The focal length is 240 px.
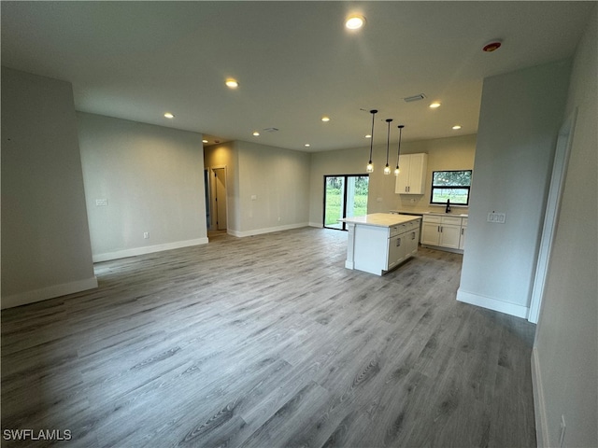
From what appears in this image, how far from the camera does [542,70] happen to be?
2.44m

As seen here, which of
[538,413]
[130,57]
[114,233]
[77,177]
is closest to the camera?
[538,413]

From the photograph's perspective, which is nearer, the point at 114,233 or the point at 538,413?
the point at 538,413

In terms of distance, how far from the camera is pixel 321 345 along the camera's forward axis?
2.21 m

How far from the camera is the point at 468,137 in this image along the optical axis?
18.6 ft

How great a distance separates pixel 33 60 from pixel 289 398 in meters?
4.14

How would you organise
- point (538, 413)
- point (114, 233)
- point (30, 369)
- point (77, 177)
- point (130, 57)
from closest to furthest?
point (538, 413) → point (30, 369) → point (130, 57) → point (77, 177) → point (114, 233)

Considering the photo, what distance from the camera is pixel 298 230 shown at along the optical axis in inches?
328

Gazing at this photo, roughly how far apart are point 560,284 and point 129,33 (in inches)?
152

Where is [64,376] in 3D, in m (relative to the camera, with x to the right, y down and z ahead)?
(-1.80, 1.18, 1.83)

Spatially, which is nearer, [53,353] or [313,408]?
[313,408]

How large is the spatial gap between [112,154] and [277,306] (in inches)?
177

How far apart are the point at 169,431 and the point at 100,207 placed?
469 centimetres

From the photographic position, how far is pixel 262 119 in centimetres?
458

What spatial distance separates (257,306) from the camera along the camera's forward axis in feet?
9.59

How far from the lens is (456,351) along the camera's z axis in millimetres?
2158

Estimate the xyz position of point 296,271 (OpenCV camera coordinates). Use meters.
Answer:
(-0.04, 0.83, 4.18)

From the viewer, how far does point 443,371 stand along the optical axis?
1911 mm

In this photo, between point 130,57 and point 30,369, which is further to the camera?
point 130,57

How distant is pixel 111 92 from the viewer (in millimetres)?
3395

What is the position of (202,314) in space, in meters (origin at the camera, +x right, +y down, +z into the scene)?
(-1.12, 1.04, 2.74)

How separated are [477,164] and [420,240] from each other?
3.62m

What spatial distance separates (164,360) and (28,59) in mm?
3402
